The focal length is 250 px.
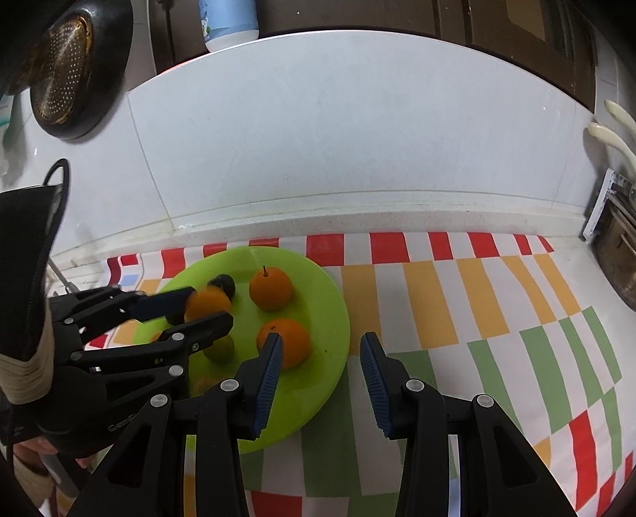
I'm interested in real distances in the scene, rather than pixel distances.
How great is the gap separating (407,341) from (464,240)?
0.542 ft

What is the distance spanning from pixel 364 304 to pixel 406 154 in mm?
167

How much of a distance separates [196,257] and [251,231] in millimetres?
84

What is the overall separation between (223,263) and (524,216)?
16.37 inches

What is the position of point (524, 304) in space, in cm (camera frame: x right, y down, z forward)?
(22.6, 3.4, 20.3)

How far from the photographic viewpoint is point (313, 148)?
23.0cm

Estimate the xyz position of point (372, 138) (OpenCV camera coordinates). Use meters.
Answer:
(0.053, -0.140, 0.222)

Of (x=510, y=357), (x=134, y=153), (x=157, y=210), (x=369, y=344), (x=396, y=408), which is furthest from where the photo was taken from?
(x=157, y=210)

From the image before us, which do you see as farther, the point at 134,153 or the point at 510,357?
the point at 134,153

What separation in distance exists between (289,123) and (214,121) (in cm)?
7.9

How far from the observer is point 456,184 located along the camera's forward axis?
0.26 metres

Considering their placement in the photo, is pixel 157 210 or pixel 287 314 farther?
pixel 157 210

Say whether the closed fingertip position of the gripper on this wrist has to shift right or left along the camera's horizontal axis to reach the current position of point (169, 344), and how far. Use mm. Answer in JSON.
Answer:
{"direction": "left", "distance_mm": 77}

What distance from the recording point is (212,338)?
135 millimetres

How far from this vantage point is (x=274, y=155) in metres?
0.23

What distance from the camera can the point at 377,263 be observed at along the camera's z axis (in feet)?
0.88

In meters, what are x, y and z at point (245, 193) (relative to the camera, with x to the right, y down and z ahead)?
(-0.088, -0.093, 0.264)

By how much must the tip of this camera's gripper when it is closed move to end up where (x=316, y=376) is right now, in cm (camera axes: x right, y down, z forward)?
(-0.5, 3.8, 3.9)

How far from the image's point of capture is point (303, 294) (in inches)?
8.99

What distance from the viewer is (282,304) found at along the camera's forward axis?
0.717 feet

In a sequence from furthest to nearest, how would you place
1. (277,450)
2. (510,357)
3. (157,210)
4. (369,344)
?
(157,210) > (510,357) > (277,450) > (369,344)

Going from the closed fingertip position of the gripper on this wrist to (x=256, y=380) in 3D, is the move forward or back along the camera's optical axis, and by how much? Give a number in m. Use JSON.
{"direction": "back", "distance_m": 0.047}

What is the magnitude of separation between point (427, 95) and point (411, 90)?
1.8 centimetres

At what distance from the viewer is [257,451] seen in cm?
14.0

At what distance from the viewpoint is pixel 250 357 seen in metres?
0.19

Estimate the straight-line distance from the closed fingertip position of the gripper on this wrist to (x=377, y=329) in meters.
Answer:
0.10

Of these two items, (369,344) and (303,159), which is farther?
(303,159)
